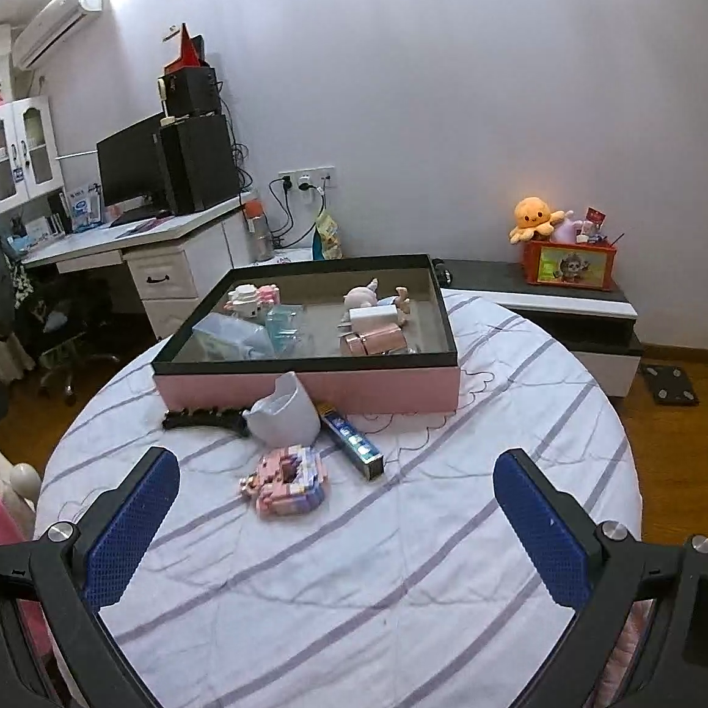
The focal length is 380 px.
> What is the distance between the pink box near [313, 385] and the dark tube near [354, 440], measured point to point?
Roughly 62 mm in a straight line.
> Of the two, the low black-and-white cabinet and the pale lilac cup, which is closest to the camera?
The pale lilac cup is closer to the camera.
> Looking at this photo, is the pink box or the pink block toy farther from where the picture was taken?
the pink box
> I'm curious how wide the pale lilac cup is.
My estimate is 53 mm.
